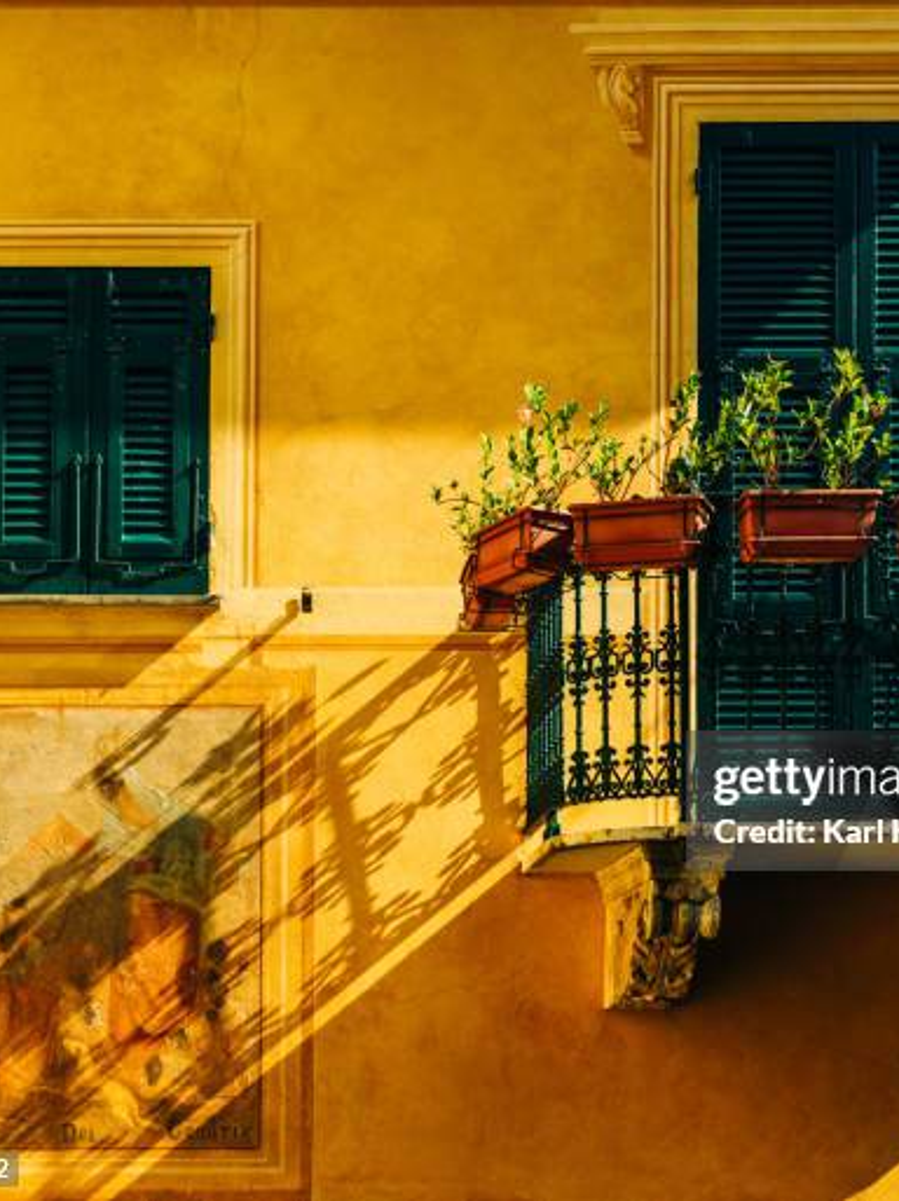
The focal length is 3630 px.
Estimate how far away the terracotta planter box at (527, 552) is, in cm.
1175.0
